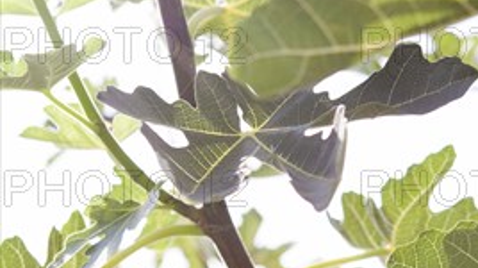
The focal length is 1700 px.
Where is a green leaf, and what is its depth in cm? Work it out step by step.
Location: (284, 124)
Edge pixels: (156, 149), (473, 81)
Apparent span = sqrt((473 - 156)^2 + (149 - 81)^2) = 324 px
True span: about 16.9 cm
Depth = focal length * true span / apparent span = 1700 * 16.9 / 324 = 88.7 cm
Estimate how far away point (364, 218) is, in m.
1.118
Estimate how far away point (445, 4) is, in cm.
73.7
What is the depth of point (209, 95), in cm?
89.4
